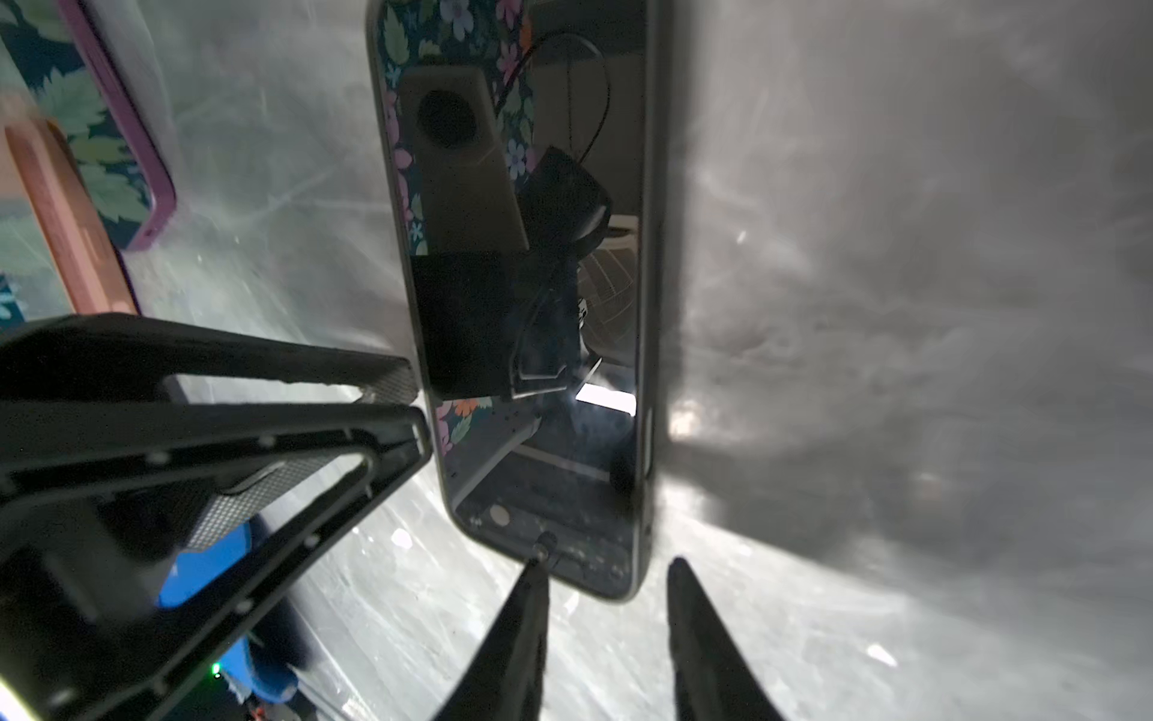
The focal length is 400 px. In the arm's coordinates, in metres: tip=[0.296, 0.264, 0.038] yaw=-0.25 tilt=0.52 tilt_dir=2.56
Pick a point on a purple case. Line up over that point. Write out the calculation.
Purple case: pixel (154, 221)
Where the gripper would land: (622, 537)
Offset right in the picture: about -0.234 m
Offset up in the picture: about 0.073 m
Picture right, in the arm's axes = (cos(yaw), sin(yaw)) = (cos(-0.25), sin(-0.25)) = (0.969, -0.247)
Picture up, in the arm's axes = (-sin(yaw), cos(yaw)) = (0.247, 0.969)
Move = offset right * picture right + offset up * picture up = -0.234 * (0.969, -0.247) + 0.073 * (0.247, 0.969) = (-0.209, 0.129) m
Goal = tip + move = (0.296, 0.264) + (-0.209, 0.129) = (0.087, 0.393) m
Length of the move = sqrt((-0.209)^2 + 0.129^2) = 0.246 m
Lined up before the move (within 0.02 m)? 0.246 >= 0.02, so no
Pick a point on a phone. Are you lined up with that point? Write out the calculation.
Phone: pixel (530, 253)
Where the gripper would land: (622, 537)
Offset right in the picture: about -0.025 m
Offset up in the picture: about 0.068 m
Picture right, in the arm's axes = (cos(yaw), sin(yaw)) = (cos(-0.25), sin(-0.25)) = (0.969, -0.247)
Picture up, in the arm's axes = (-sin(yaw), cos(yaw)) = (0.247, 0.969)
Move = offset right * picture right + offset up * picture up = -0.025 * (0.969, -0.247) + 0.068 * (0.247, 0.969) = (-0.007, 0.072) m
Goal = tip + move = (0.296, 0.264) + (-0.007, 0.072) = (0.289, 0.336) m
Length of the move = sqrt((-0.007)^2 + 0.072^2) = 0.072 m
Lined up (within 0.02 m)? 0.072 >= 0.02, so no
